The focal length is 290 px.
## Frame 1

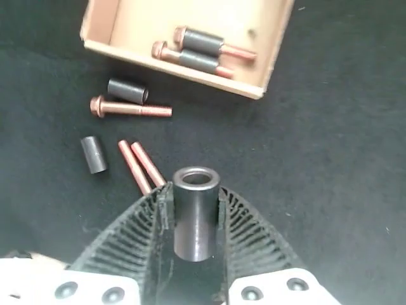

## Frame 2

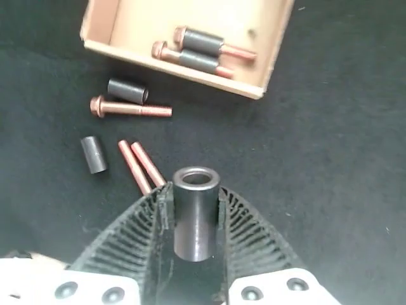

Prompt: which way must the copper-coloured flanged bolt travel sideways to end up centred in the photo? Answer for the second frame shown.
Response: right

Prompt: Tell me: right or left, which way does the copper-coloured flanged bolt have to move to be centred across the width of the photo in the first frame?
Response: right

